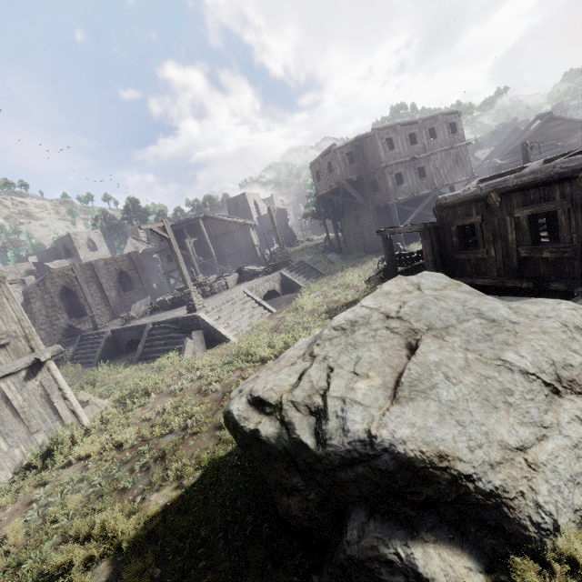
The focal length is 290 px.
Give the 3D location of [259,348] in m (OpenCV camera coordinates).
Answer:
(-1.20, 2.20, 11.11)

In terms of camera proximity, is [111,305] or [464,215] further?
[111,305]

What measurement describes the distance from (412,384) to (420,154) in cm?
2516

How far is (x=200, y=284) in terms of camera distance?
20.4 meters

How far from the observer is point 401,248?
1823cm

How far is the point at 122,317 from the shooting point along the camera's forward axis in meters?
19.9

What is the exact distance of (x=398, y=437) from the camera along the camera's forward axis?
10.5ft

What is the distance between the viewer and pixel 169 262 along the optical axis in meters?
38.5

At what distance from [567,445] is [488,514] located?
1457 mm

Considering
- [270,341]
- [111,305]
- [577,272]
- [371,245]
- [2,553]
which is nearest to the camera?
[2,553]

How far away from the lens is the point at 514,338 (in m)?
4.71

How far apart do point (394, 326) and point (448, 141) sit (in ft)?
86.3

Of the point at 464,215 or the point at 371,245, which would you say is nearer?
the point at 464,215

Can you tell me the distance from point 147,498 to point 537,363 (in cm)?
709

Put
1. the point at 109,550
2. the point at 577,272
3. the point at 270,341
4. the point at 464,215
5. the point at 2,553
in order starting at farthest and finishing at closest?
the point at 270,341 > the point at 464,215 > the point at 577,272 > the point at 2,553 > the point at 109,550

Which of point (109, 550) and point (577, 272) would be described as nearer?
point (109, 550)

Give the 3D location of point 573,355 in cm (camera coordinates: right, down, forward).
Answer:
(436, 99, 449)

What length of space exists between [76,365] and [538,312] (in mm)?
21749

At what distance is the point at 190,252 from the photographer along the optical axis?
27906 millimetres

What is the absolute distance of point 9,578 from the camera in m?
4.73

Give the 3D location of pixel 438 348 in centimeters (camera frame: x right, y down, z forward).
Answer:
(228, 89, 448)

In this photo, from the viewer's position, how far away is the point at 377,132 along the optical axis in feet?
73.2

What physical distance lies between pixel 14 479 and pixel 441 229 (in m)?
15.1
